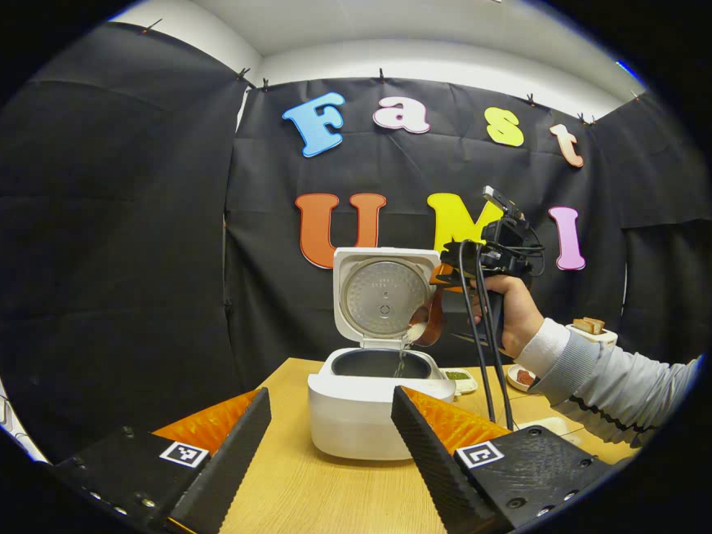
Can you tell how far the dark inner pot at x=380, y=364 is from the camera? Round it. Answer: Approximately 52 centimeters
Which of these two is further from the camera: pixel x=322, y=108, the rice cooker at x=359, y=413? Answer: Pixel x=322, y=108
For this image, determine the depth of pixel x=265, y=369. Round it. Answer: Approximately 89 centimeters
Find the real distance, not the image one, between the rice cooker at x=359, y=413 and the dark inner pot at x=380, y=364. Round it. Answer: Approximately 25 centimeters
Which is farther out, pixel x=355, y=87 or pixel x=359, y=396? Answer: Pixel x=355, y=87
What's the depth of pixel x=538, y=270 in this frame? Round it. Answer: Approximately 82 centimeters
